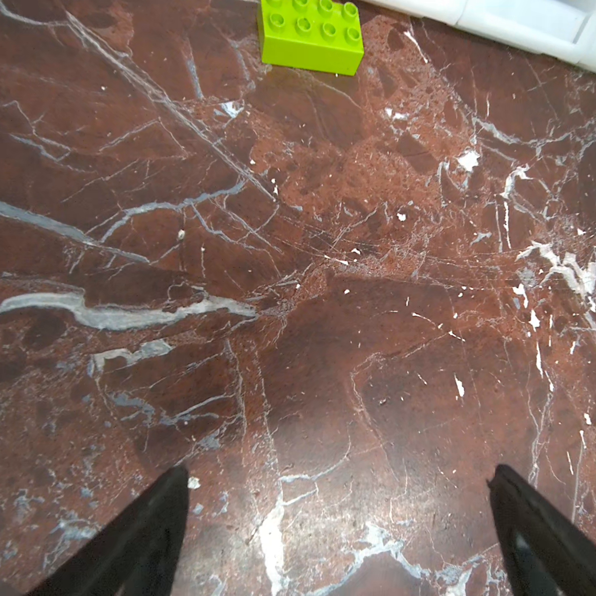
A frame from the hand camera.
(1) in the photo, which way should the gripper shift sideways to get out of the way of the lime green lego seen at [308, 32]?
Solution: right
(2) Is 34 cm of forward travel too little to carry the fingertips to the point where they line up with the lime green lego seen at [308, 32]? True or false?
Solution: false
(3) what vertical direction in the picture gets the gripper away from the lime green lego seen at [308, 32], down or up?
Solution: down
